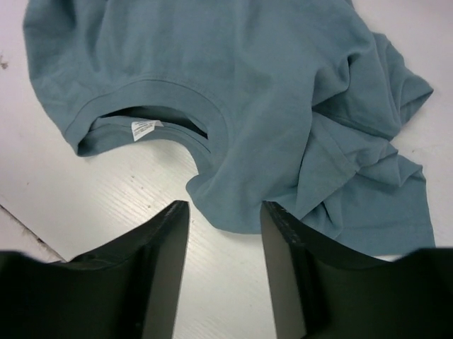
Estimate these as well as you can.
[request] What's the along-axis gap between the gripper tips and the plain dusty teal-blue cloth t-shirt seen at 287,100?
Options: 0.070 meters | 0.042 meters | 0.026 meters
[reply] 0.070 meters
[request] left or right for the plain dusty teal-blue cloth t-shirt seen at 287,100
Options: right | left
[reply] right
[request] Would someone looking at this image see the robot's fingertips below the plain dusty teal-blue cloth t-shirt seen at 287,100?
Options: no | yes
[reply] yes
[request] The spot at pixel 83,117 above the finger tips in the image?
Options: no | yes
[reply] yes
